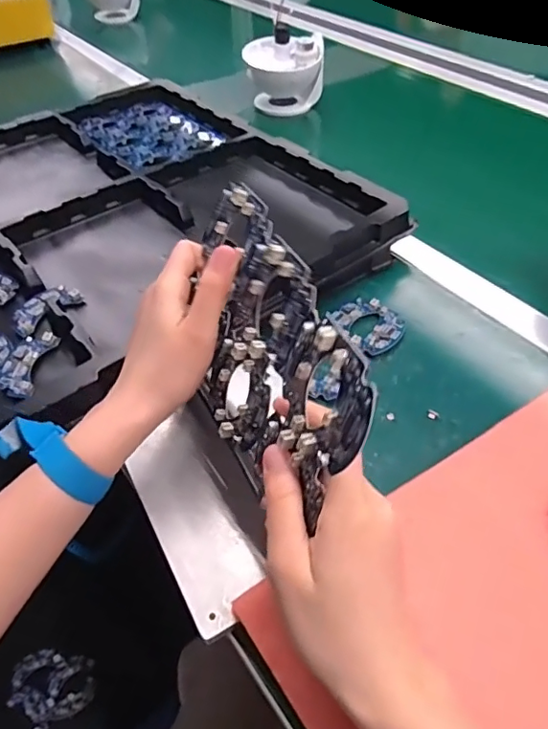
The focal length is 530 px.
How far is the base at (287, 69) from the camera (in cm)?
84.5
